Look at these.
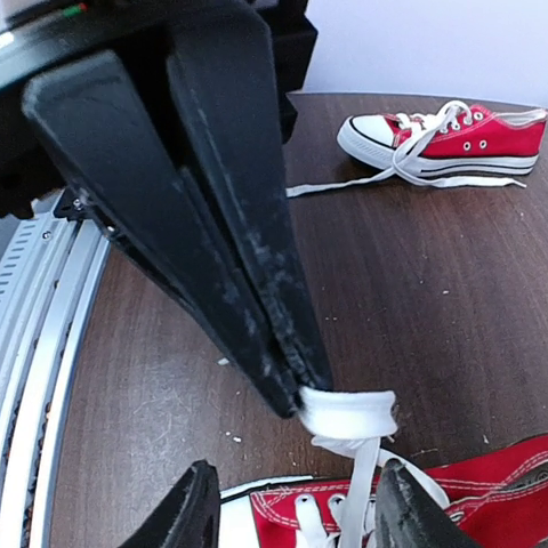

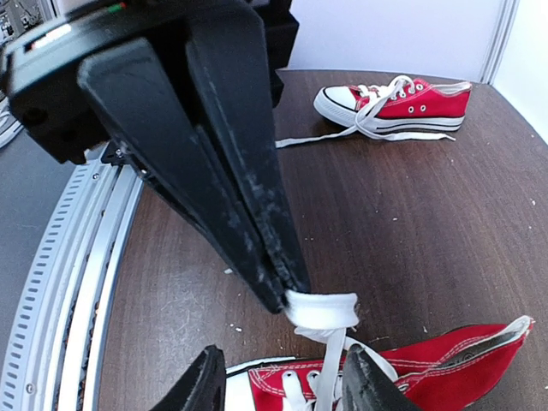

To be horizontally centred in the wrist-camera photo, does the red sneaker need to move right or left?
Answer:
left
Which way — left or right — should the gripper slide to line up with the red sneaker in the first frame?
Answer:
right
